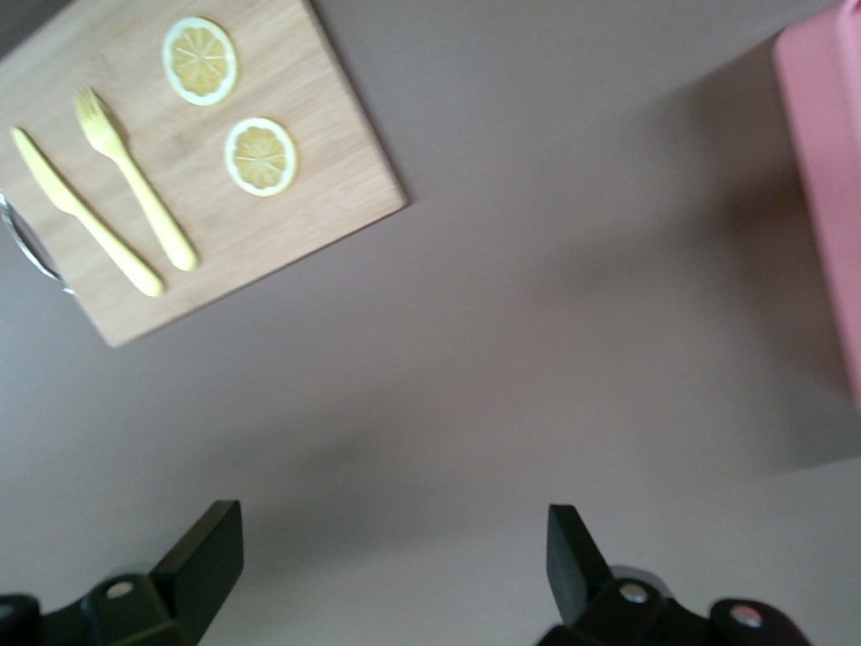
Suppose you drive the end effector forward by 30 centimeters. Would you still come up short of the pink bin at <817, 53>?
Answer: nope
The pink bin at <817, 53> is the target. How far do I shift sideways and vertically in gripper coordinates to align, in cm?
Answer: 22.0 centimeters right, then 19.2 centimeters up
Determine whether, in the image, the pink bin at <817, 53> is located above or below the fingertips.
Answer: above
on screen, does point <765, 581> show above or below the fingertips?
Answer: below
